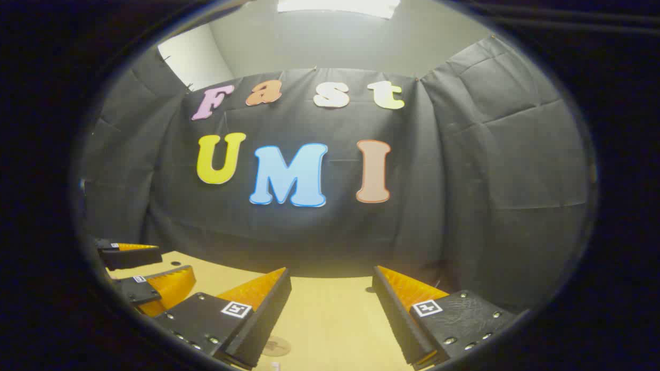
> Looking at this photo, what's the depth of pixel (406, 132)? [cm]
75.3 centimeters.
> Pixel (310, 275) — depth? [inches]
26.3 inches.
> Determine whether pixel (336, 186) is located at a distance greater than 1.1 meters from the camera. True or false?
False.
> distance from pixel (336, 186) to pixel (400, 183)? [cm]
28.5 centimeters.
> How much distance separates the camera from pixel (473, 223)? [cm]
46.9 centimeters.
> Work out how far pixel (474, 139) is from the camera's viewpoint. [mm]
497 millimeters.
